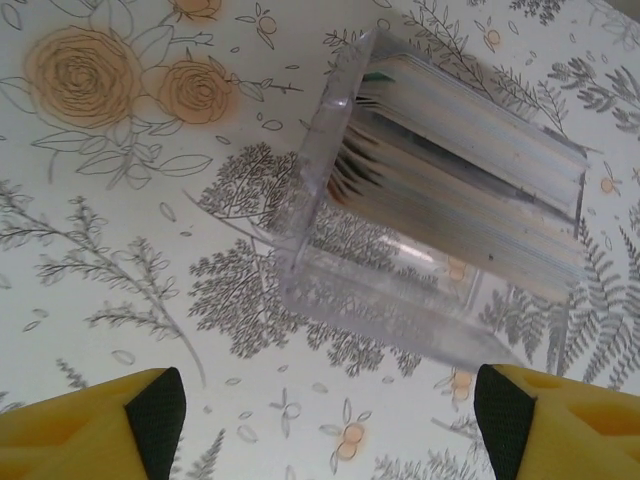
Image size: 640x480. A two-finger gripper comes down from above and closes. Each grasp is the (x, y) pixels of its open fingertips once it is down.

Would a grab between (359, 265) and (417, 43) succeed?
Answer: Yes

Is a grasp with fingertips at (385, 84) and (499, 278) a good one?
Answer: No

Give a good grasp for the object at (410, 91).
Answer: [[393, 286], [484, 90]]

